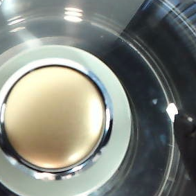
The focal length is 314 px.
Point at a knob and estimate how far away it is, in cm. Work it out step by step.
Position in the image: (53, 116)
Endpoints: (15, 152), (92, 83)
Size in pixels = √((92 - 15)² + (152 - 83)²) = 103 px
True size ≈ 4.0 cm
Depth = focal length × true size / size in pixels = 314 × 4.0 / 103 = 12.2 cm
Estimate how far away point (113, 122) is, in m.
0.14
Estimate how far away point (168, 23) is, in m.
0.21
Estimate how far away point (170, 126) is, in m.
0.24
